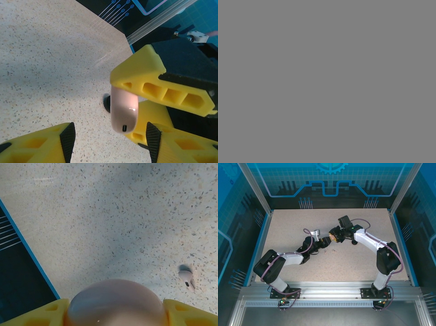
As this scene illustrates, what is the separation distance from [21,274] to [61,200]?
1.395 feet

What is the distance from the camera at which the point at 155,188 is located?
0.200 m

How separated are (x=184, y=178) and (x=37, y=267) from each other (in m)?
0.629

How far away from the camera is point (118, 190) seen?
0.238 m

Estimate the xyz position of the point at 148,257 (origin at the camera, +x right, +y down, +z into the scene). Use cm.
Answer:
(5.7, 1.8, 25.3)

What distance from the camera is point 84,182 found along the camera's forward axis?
0.918 feet

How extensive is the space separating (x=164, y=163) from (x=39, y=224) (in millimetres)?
381

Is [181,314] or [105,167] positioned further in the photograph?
[105,167]

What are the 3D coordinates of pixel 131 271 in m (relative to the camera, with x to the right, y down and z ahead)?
(0.038, 0.045, 0.292)

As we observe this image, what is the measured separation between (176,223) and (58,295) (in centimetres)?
56.7

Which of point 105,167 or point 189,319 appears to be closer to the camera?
point 189,319

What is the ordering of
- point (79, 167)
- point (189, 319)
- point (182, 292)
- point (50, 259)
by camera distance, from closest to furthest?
1. point (189, 319)
2. point (182, 292)
3. point (79, 167)
4. point (50, 259)

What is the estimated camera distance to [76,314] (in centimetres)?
7.3

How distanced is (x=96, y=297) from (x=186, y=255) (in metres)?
0.169

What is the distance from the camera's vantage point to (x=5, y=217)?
0.672 meters

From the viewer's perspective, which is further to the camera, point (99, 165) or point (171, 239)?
point (99, 165)

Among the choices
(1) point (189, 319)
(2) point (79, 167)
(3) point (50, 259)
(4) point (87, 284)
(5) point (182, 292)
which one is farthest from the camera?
(3) point (50, 259)

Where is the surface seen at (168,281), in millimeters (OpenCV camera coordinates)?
(84, 51, 244)

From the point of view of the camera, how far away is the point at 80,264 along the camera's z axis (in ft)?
1.337

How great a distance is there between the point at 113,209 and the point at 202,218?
12.5 cm

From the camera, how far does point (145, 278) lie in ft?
0.906

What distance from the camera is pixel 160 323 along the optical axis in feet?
0.226

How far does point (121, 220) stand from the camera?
258 mm
